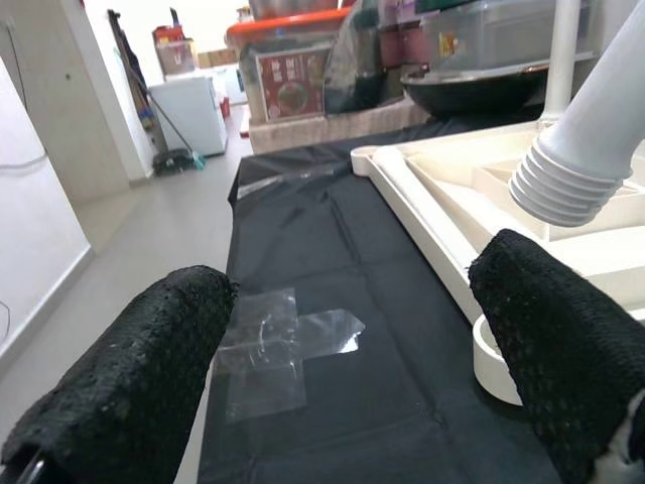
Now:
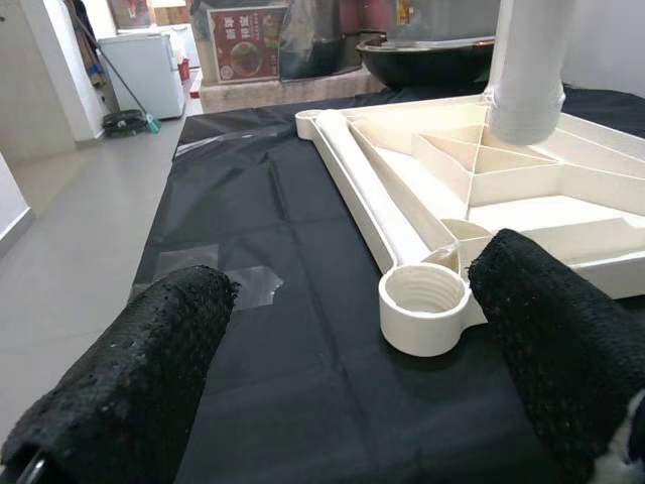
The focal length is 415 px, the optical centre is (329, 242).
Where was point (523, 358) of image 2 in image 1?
on the gripper
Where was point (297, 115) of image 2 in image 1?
[353, 152]
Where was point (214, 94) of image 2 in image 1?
[262, 133]
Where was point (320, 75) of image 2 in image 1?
[364, 108]
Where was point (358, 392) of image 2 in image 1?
[462, 445]
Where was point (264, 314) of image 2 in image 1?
[352, 360]
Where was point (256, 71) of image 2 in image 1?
[302, 108]
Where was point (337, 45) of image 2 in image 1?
[379, 79]
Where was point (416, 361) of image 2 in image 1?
[518, 411]
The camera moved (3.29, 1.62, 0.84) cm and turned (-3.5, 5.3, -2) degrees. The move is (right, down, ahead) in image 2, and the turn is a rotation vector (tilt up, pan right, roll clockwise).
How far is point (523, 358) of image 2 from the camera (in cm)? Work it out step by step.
Same point in image 1: it moves with the camera, so can't triangulate
Depth ≈ 7.9 cm
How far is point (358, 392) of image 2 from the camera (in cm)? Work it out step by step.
Same point in image 1: (462, 445)
Lens distortion: small
Without the rotation = (462, 445) rotated by (3.5, -5.3, 2) degrees = (411, 414)
Disparity in x = 411 - 358 = 53 px
Pixels from centre = 411 - 329 = 82 px
Depth = (focal length × move right - pixels from centre × move ahead) / disparity = (415 × 3.29 - 82 × 0.84) / 53 = (1365.35 - 68.88) / 53 = 1296.47 / 53 = 24.5 cm
